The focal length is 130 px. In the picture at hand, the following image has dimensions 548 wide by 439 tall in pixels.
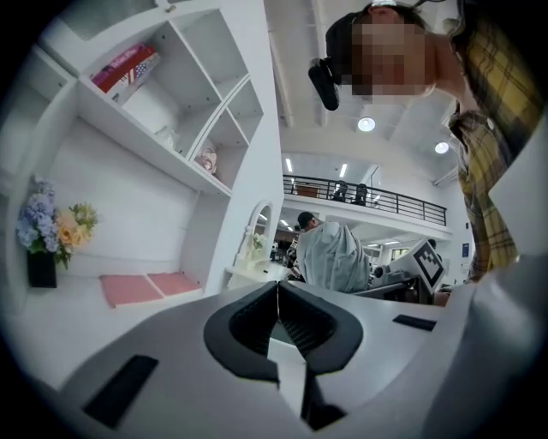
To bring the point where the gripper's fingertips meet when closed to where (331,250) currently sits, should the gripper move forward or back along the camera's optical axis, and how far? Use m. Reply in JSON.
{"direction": "forward", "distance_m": 0.035}

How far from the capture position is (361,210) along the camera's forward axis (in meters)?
3.53

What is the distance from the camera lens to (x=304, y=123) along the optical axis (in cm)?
447.3

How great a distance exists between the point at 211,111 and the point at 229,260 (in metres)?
1.09

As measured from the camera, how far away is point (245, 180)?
1102 mm

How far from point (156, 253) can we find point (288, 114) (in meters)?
5.56

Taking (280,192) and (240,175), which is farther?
(280,192)

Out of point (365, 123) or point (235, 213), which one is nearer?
point (235, 213)

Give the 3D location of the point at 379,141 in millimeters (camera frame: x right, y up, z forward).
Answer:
(4013, 2955, 3673)

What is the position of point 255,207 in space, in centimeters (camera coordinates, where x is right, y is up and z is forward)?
(-20.9, 11.7, 141.8)

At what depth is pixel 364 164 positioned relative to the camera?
4.06 m

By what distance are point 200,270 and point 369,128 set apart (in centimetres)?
474.0

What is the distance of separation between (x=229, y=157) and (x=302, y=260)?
707mm

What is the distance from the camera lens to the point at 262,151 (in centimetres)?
128.1

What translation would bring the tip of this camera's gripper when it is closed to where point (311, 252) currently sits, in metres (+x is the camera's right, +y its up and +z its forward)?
(0.039, 0.010, 0.047)

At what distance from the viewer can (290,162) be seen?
5.21 metres

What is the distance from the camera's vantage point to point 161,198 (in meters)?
0.48

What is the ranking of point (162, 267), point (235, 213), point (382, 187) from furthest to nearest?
point (382, 187)
point (235, 213)
point (162, 267)

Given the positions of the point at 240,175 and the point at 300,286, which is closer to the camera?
the point at 300,286

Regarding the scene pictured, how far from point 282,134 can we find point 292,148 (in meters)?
0.86

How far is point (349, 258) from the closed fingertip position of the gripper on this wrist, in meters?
0.09

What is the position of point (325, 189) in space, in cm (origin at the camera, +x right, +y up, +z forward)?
(173.9, 96.8, 415.2)

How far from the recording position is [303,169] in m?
5.21

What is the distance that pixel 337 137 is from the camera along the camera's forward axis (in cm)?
414.3

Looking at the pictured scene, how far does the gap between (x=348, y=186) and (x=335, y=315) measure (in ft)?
16.32

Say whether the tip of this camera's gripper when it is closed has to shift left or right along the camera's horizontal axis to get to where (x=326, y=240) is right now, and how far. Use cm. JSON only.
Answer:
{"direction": "right", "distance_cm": 5.6}

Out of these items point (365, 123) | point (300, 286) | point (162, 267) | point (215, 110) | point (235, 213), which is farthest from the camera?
point (365, 123)
